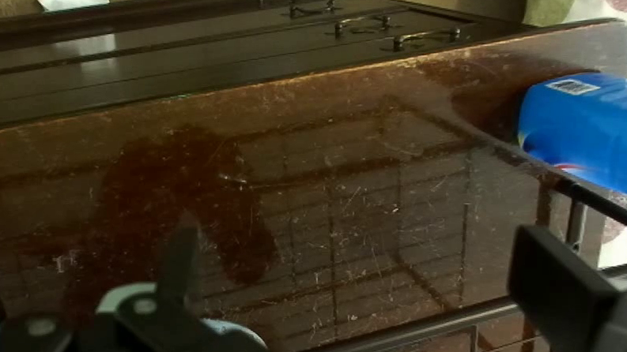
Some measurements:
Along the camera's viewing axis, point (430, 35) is 54.3 cm out.
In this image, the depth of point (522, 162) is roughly 58.6 cm.
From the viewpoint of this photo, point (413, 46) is 51.7 cm away.
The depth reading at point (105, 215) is 45.0 cm.
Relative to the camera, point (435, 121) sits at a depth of 53.2 cm.
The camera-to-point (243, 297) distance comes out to 53.2 cm.
